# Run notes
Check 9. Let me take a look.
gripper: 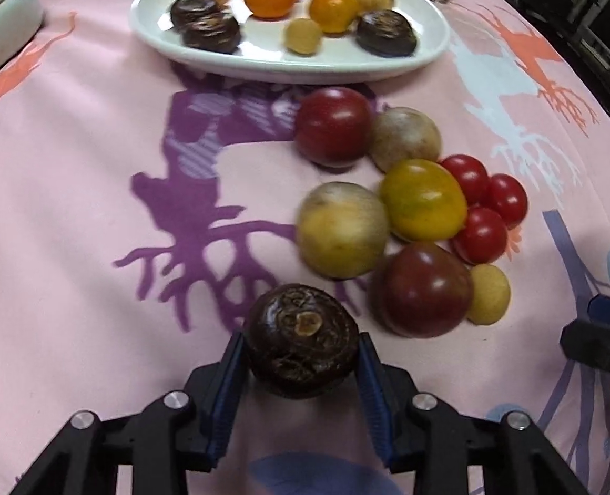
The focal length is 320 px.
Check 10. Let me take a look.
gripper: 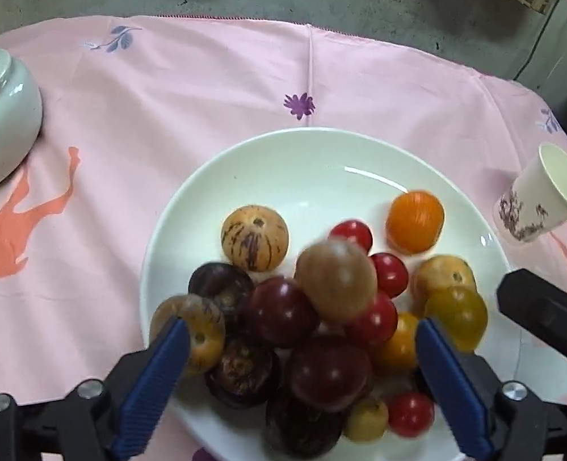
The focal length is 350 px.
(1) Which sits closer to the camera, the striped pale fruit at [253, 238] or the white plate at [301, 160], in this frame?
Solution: Looks like the striped pale fruit.
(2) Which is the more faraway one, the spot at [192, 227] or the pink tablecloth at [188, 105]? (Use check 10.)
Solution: It's the pink tablecloth at [188, 105].
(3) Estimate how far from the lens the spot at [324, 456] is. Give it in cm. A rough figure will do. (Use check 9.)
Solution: About 11 cm.
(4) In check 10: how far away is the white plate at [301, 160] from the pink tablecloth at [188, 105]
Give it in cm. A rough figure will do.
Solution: Looks like 12 cm.
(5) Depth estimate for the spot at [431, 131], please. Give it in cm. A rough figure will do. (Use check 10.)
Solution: It's about 33 cm away.
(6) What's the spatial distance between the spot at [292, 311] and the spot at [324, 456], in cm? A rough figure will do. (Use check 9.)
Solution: About 7 cm.
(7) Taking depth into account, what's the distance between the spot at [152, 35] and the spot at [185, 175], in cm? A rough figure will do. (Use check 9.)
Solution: Estimated: 10 cm.
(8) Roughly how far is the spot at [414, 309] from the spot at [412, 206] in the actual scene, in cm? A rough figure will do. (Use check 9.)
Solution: That's roughly 4 cm.
